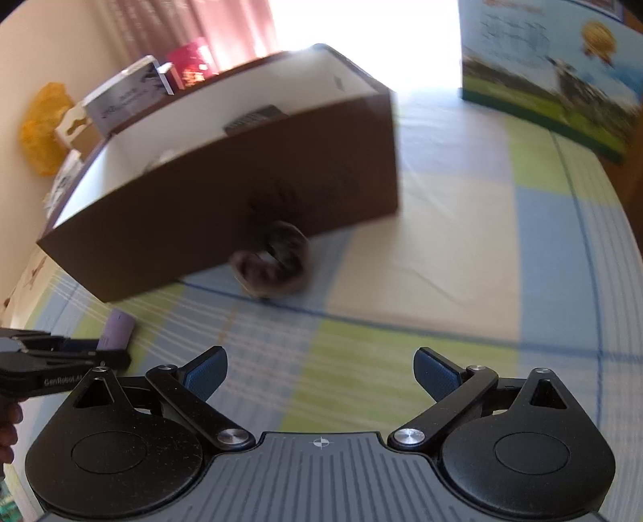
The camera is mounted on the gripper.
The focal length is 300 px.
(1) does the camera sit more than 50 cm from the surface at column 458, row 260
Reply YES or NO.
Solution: NO.
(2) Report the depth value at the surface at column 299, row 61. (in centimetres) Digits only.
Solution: 32.5
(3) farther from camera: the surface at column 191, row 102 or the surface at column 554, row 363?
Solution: surface at column 191, row 102
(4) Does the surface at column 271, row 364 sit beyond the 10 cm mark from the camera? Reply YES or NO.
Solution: YES.
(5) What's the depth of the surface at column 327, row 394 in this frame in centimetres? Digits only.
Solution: 18.9
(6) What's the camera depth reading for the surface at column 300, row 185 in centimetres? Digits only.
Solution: 21.8
